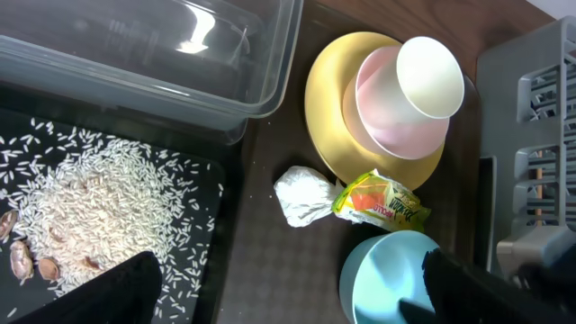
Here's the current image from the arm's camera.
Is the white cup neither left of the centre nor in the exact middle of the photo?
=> yes
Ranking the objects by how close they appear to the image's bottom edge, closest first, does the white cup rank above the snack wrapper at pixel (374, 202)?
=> no
